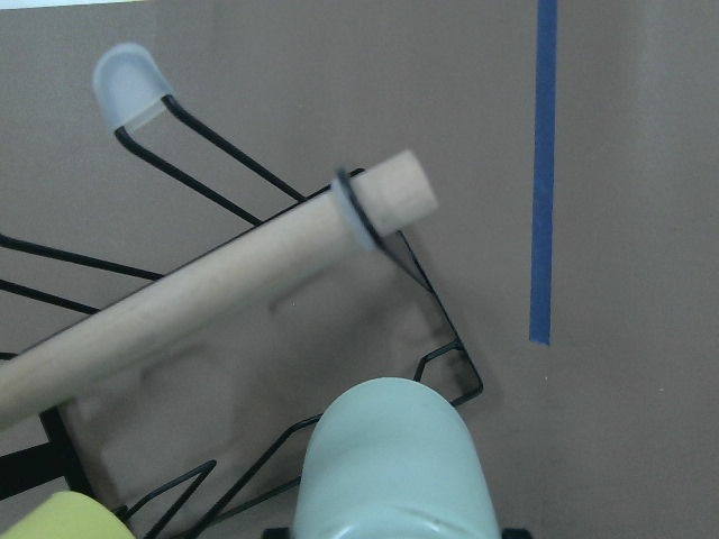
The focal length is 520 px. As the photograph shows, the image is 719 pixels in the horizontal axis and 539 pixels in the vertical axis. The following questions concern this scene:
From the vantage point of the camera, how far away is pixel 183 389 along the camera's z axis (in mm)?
293

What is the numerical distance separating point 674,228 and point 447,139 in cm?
12.2

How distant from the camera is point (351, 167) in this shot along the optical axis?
0.289 meters

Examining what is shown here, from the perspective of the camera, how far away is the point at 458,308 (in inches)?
10.74

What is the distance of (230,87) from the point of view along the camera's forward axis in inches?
11.99

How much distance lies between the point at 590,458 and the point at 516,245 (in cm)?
11.1

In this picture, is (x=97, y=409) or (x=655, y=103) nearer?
(x=655, y=103)

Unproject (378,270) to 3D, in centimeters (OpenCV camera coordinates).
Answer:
(1.0, -0.1, 28.1)

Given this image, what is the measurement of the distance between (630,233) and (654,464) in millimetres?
113

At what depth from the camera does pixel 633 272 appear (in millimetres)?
260

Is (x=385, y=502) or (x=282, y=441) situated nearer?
(x=385, y=502)

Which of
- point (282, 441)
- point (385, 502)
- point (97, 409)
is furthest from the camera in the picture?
point (97, 409)

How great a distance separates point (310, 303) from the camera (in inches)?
11.24

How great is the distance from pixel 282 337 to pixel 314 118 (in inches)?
4.87

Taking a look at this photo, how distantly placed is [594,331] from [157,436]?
0.791ft

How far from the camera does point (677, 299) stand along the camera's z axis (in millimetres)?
255

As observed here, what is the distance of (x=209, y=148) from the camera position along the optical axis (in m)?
0.304

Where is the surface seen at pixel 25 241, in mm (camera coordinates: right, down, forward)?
(-203, -19, 316)

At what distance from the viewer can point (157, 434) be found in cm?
29.4

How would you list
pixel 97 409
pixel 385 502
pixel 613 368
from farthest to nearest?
pixel 97 409 → pixel 613 368 → pixel 385 502

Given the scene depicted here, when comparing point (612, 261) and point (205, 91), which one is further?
point (205, 91)

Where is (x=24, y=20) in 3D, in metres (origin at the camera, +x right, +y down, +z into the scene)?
(-0.216, -0.162, 0.334)

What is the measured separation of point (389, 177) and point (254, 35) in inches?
9.48
